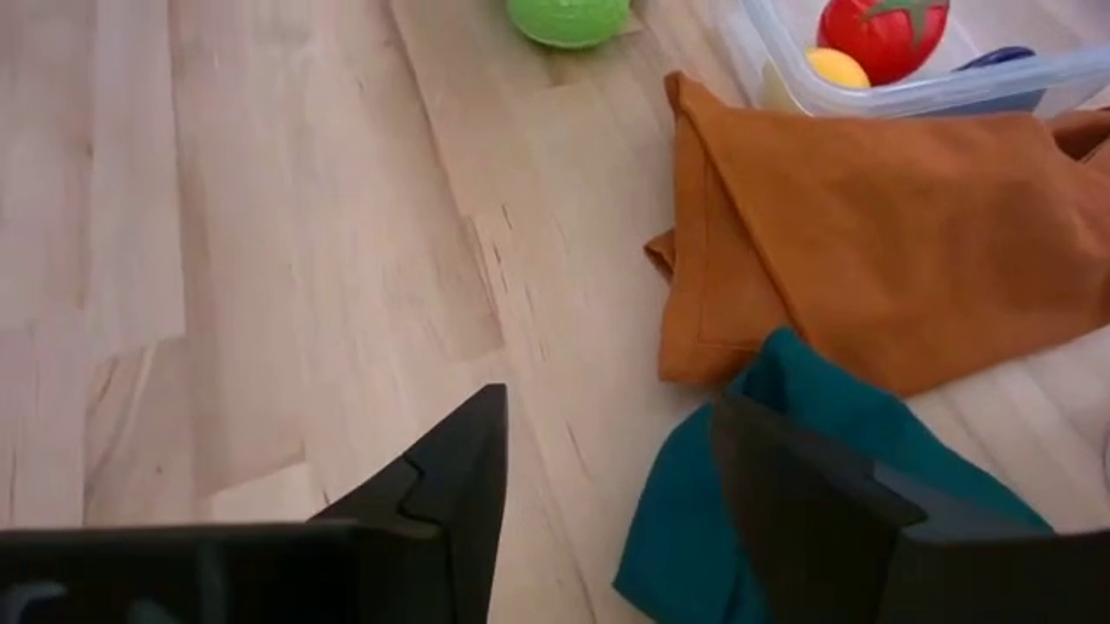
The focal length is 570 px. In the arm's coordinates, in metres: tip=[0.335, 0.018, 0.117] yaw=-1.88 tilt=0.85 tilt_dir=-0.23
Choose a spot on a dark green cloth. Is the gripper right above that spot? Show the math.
Dark green cloth: pixel (684, 578)
Spot straight below the gripper: (609, 514)
Offset right in the picture ~ 0.023 m
Offset up in the picture ~ -0.023 m
Picture right, in the arm's axes = (cos(yaw), sin(yaw)) = (cos(-1.88), sin(-1.88)) = (-0.304, -0.953)
Picture up, in the arm's axes = (-sin(yaw), cos(yaw)) = (0.953, -0.304)
Move = offset right * picture right + offset up * picture up = 0.023 * (-0.304, -0.953) + (-0.023) * (0.953, -0.304) = (-0.029, -0.015) m
Target = tip + move = (0.335, 0.018) + (-0.029, -0.015) = (0.306, 0.003) m
Length of the move = sqrt((-0.029)**2 + (-0.015)**2) = 0.033 m
Lined up (within 0.02 m)? 0.033 >= 0.02, so no
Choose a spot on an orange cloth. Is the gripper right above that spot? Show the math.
Orange cloth: pixel (895, 234)
Spot straight below the gripper: (609, 514)
Offset right in the picture ~ 0.109 m
Offset up in the picture ~ 0.087 m
Picture right, in the arm's axes = (cos(yaw), sin(yaw)) = (cos(-1.88), sin(-1.88)) = (-0.304, -0.953)
Picture up, in the arm's axes = (-sin(yaw), cos(yaw)) = (0.953, -0.304)
Move = offset right * picture right + offset up * picture up = 0.109 * (-0.304, -0.953) + 0.087 * (0.953, -0.304) = (0.050, -0.130) m
Target = tip + move = (0.335, 0.018) + (0.050, -0.130) = (0.385, -0.112) m
Length of the move = sqrt(0.050**2 + (-0.130)**2) = 0.139 m
Lined up (within 0.02 m)? 0.139 >= 0.02, so no
